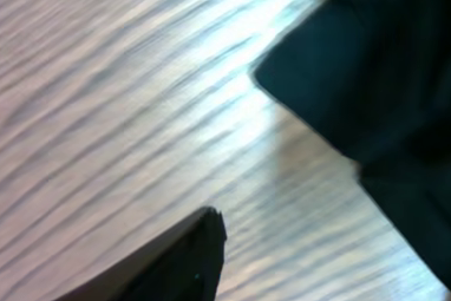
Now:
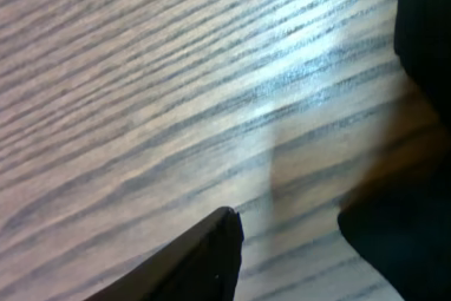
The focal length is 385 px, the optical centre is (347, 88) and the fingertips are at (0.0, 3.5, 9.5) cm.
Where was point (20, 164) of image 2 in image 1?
[3, 77]
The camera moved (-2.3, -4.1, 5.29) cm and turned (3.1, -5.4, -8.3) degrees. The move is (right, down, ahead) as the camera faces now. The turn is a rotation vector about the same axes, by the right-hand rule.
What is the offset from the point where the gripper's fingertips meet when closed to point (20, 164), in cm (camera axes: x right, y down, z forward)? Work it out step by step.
Match in image 1: (3, 77)
Lens distortion: small
With the camera's turn undone = (3, 77) rotated by (-3.1, 5.4, 8.3) degrees = (67, 55)
Disparity in y = 55 - 164 = -109 px
Pixels from centre = 55 - 88 = -33 px
Depth = (focal length * move down - pixels from centre * move ahead) / disparity = (385 * (-4.1) - (-33) * 5.29) / (-109) = (-1578.5 - (-174.57)) / (-109) = -1403.93 / (-109) = 12.9 cm
Right of the camera = (x - centre x) * depth / focal length = (20 - 347) * 12.9 / 385 = -11.0 cm
Down from the camera = (y - centre y) * depth / focal length = (164 - 88) * 12.9 / 385 = 2.5 cm
Offset = (right, down, depth) - fingertips = (-11.0, 2.5, 12.9) - (0.0, 3.5, 9.5) = (-11.0, -1.0, 3.4) cm
If I closed now, would that point be between the fingertips? no
